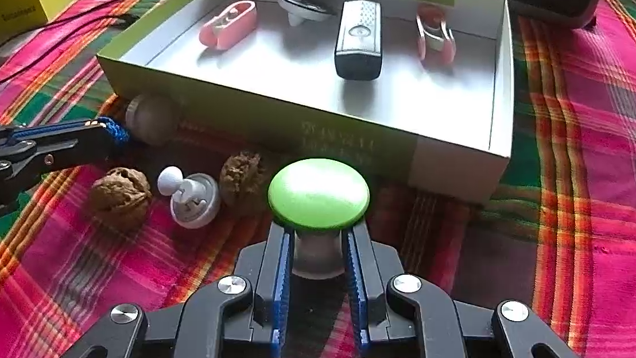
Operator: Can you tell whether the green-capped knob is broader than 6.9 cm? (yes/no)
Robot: No.
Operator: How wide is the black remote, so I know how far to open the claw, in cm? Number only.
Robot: 2.6
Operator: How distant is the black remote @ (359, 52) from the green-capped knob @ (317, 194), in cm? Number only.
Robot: 10.5
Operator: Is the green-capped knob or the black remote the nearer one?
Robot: green-capped knob
